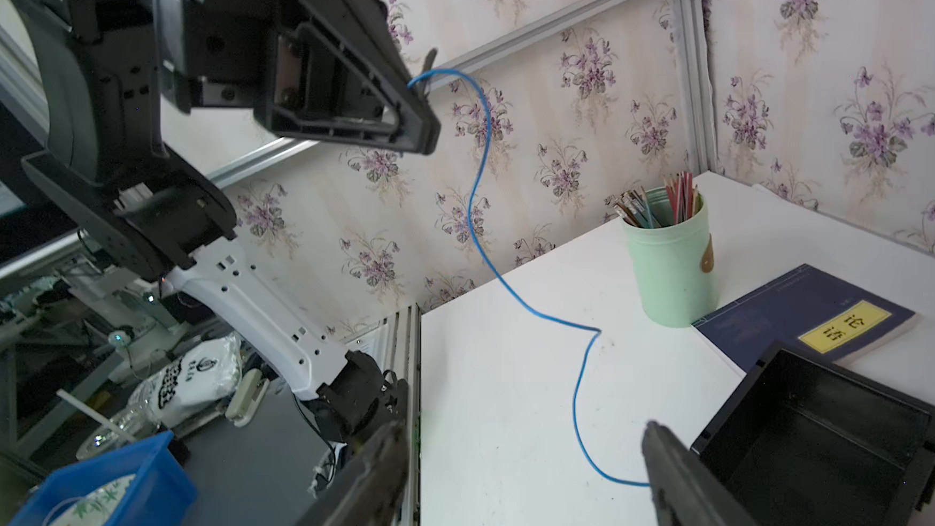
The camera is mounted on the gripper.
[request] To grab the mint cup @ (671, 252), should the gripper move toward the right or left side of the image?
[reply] right
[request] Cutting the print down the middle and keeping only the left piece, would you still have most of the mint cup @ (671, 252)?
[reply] no
